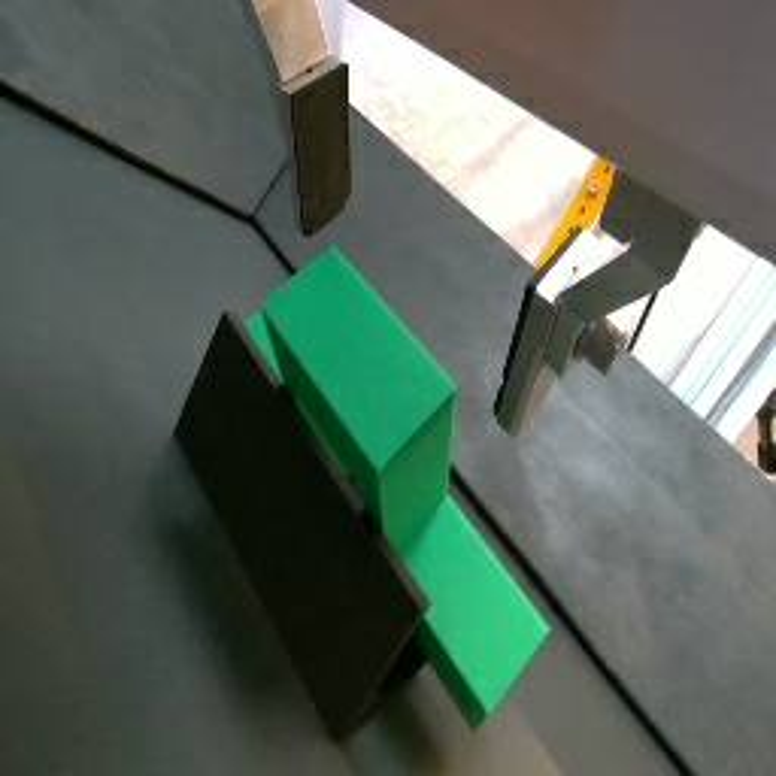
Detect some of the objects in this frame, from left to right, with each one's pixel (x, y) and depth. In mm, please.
black plastic holder: [344, 610]; 155 mm
green block: [374, 395]; 137 mm
green block: [480, 628]; 161 mm

